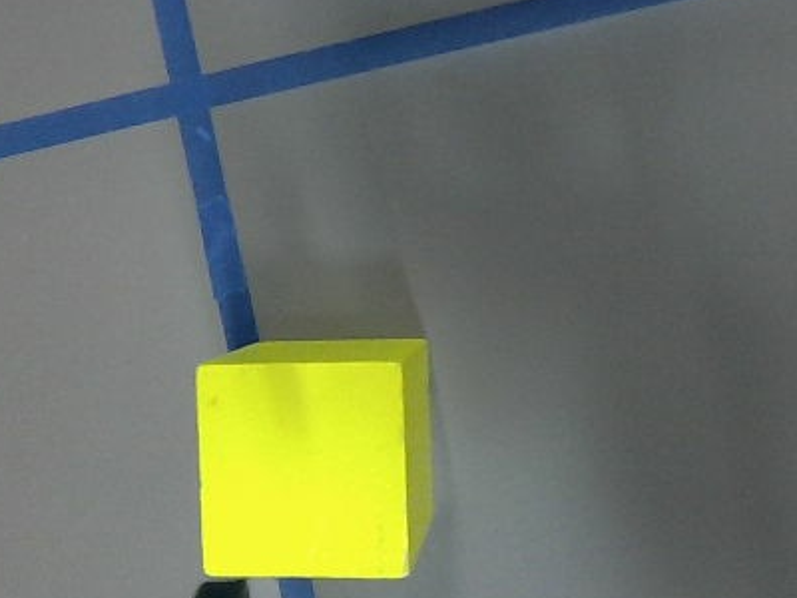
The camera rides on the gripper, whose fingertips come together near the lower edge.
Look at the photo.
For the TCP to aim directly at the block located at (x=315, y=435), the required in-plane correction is 4 cm left and 1 cm up.
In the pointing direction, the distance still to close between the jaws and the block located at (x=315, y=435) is 5 cm.
